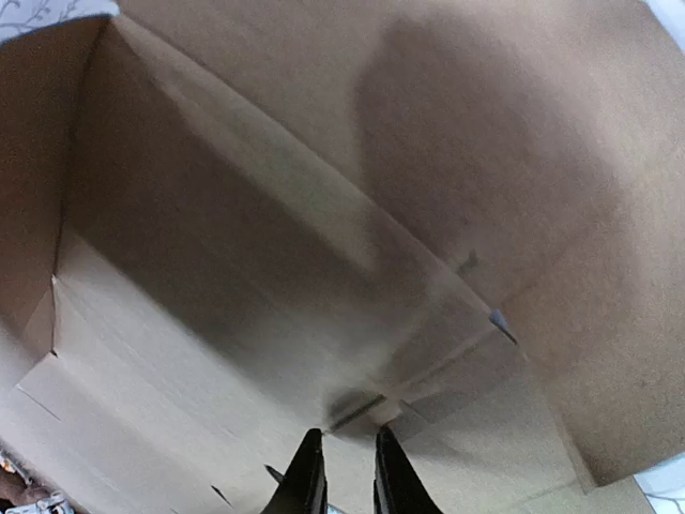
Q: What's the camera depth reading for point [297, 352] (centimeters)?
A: 9.1
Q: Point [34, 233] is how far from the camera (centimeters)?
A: 8.5
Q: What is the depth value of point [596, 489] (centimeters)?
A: 8.9
